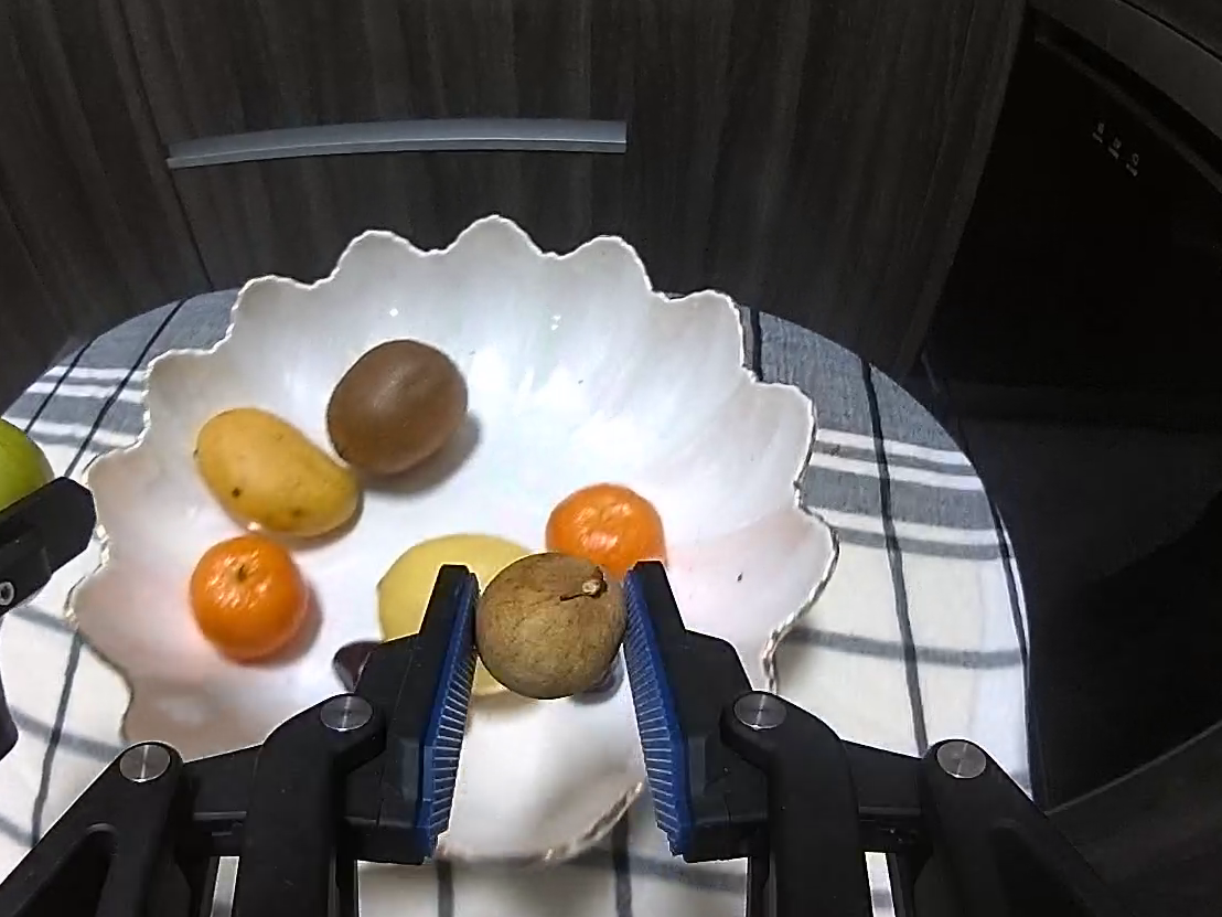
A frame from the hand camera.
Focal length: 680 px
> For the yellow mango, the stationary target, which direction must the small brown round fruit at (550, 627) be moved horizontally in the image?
left
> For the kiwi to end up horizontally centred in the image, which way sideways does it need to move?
right
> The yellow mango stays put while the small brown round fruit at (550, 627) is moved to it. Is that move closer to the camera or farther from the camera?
farther
